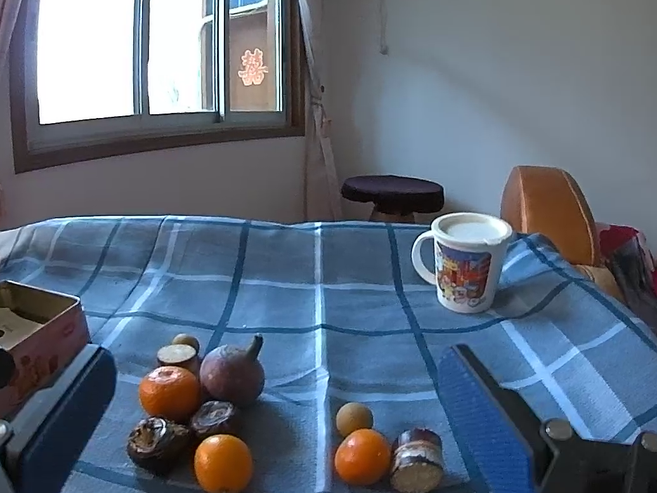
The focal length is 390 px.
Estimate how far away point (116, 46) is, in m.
1.452
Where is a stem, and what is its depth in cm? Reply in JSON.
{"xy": [255, 348], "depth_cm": 28.5}
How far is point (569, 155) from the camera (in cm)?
185.0
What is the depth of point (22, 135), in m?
1.117
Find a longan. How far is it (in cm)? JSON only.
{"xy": [354, 419], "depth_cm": 24.3}
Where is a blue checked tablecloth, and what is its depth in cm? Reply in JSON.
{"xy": [318, 297], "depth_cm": 45.7}
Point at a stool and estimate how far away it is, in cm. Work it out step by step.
Position in the image: (392, 191)
Edges: (341, 196), (445, 200)
Apparent size = √((445 - 341)² + (200 - 196)²) = 104 px
True size ≈ 60.6 cm
Depth = focal length · true size / apparent size = 390 · 60.6 / 104 = 227.2 cm
